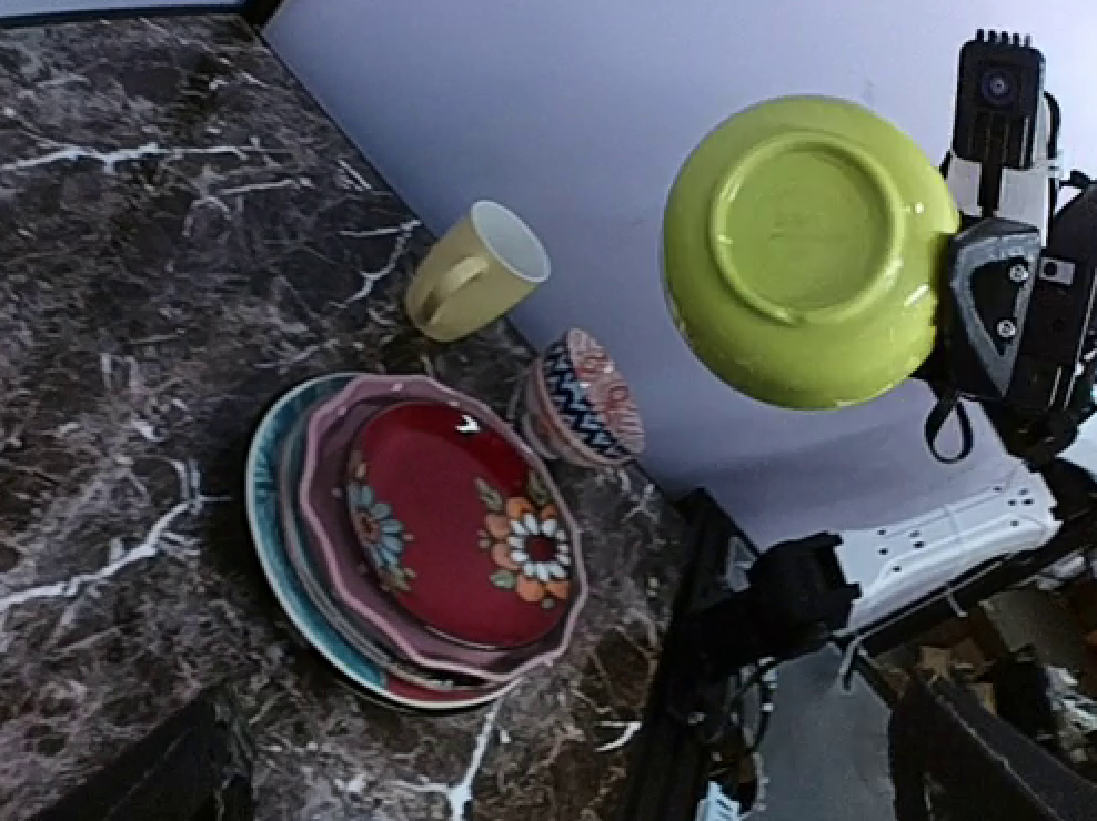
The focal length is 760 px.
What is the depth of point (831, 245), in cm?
21.2
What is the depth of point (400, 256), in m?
0.654
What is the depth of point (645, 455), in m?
0.821
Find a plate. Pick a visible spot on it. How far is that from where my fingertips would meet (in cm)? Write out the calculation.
Where the fingertips would meet: at (575, 732), depth ≈ 9.2 cm
Plate: at (336, 424), depth ≈ 40.3 cm
Ahead = object depth - fingertip depth = 40.3 - 9.2 = 31.1 cm
Right of the fingertips ≈ -12.3 cm
Down from the fingertips ≈ -0.2 cm
Straight-line distance = √(ahead² + right² + down²) = √(31.1² + (-12.3)² + (-0.2)²) = 33.4 cm
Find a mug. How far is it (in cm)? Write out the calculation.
Position in the image: (489, 260)
Opposite edges: (437, 241), (504, 309)
Apparent size = √((504 - 437)² + (309 - 241)²) = 95 px
Real size ≈ 7.3 cm
Distance = focal length · real size / apparent size = 760 · 7.3 / 95 = 58.4 cm
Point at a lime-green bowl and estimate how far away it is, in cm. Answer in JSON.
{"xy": [809, 216], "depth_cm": 21.5}
